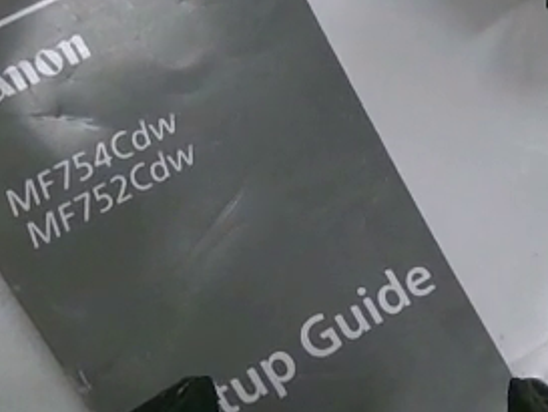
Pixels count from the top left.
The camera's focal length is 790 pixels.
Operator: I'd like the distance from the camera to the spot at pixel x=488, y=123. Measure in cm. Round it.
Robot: 19 centimetres.
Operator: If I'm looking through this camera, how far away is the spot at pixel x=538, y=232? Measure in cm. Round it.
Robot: 19 centimetres.
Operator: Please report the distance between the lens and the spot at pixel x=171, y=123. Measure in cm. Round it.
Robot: 18 centimetres.
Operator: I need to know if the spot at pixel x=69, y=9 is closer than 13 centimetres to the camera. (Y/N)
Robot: N.
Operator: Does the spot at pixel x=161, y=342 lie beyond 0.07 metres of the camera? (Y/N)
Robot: Y.
